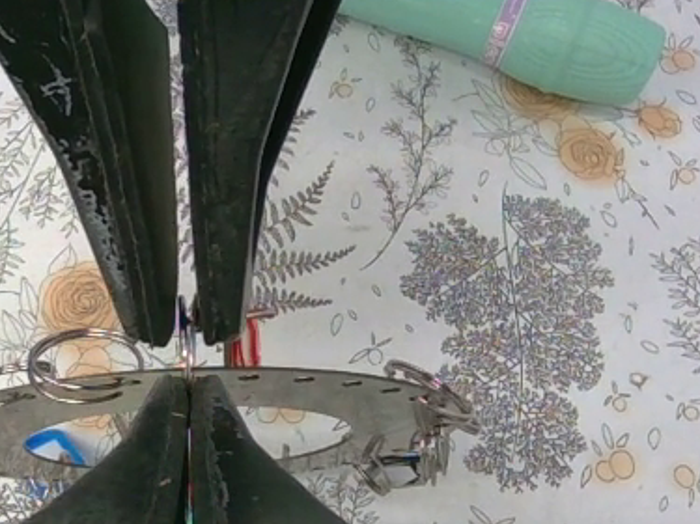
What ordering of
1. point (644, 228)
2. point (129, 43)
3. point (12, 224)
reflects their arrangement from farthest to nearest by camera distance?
point (644, 228), point (12, 224), point (129, 43)

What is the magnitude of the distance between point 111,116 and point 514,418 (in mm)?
269

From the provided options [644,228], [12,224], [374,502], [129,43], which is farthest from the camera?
[644,228]

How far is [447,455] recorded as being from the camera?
327 mm

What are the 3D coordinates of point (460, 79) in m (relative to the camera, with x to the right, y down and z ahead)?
(0.050, -0.087, 0.407)

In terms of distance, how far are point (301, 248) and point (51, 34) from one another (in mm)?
265

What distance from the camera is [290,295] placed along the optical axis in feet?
1.153

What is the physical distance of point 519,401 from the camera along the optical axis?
0.348 meters

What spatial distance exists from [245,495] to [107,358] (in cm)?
25.7

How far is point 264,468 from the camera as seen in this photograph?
9.7 cm

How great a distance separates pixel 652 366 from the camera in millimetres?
362

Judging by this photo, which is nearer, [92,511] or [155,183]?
[92,511]

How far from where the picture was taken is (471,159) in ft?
1.280

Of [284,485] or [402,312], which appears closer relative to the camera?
[284,485]

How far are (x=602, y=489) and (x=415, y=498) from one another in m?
0.074

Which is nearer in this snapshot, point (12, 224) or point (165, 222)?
point (165, 222)

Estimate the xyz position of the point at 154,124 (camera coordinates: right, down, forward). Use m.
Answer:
(-0.032, -0.023, 0.130)

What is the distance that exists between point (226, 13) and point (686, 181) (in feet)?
1.133

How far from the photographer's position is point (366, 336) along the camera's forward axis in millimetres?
349

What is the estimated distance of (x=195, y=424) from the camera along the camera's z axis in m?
0.115

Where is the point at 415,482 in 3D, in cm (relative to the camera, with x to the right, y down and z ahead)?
(2.4, 8.7, 32.5)

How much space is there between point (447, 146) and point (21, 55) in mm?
306

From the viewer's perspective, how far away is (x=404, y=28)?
1.308ft
